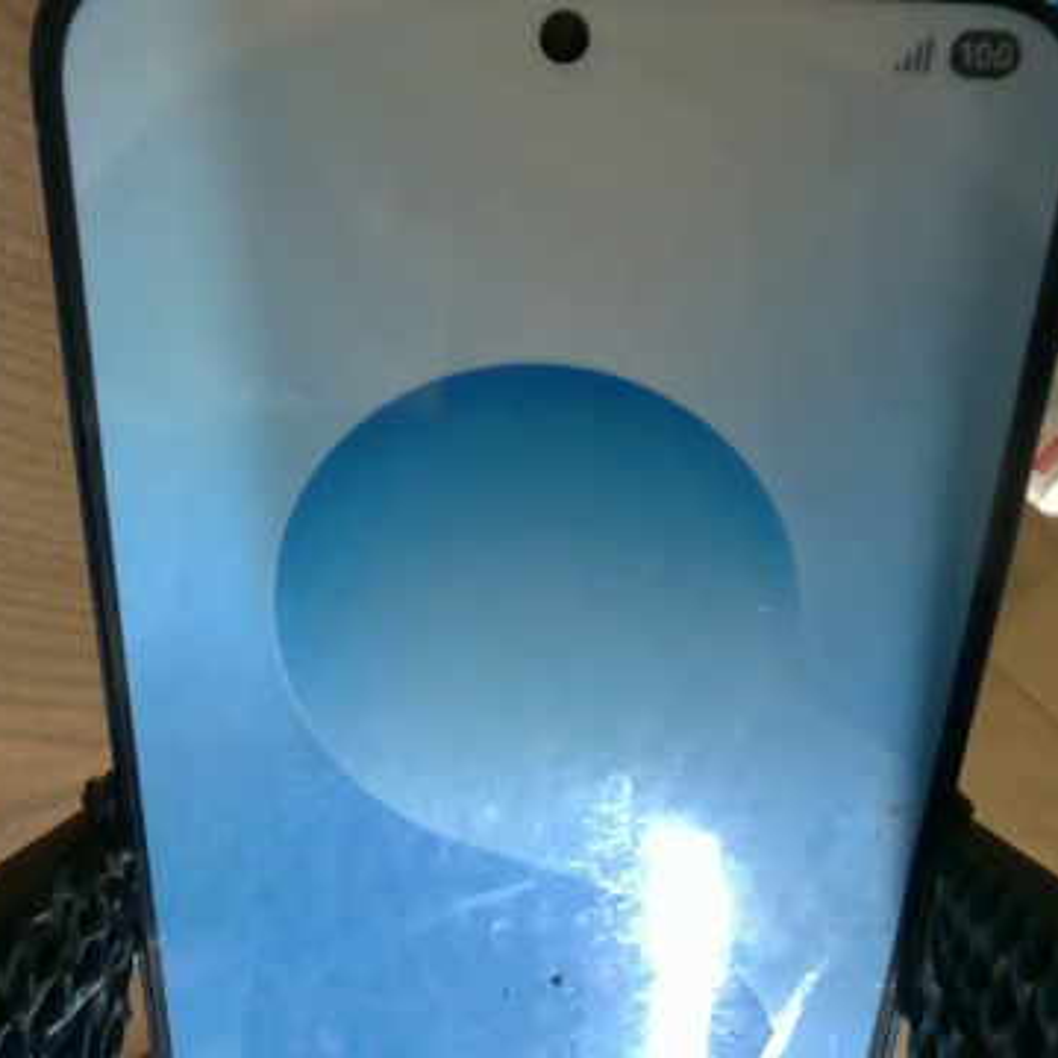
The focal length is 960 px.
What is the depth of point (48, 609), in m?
0.208
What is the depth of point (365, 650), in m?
0.083
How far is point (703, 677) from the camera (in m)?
0.083
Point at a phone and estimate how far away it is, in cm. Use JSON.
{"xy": [565, 292], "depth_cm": 7.3}
